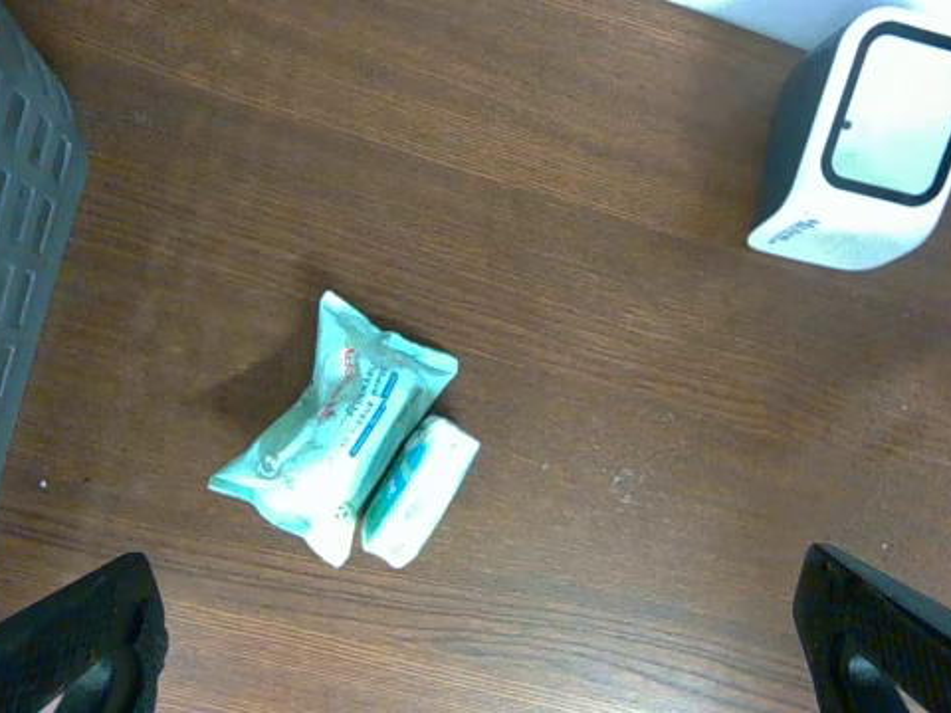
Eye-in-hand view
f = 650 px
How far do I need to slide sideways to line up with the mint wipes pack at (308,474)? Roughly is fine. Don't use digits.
nine centimetres left
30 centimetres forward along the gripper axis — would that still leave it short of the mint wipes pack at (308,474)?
nope
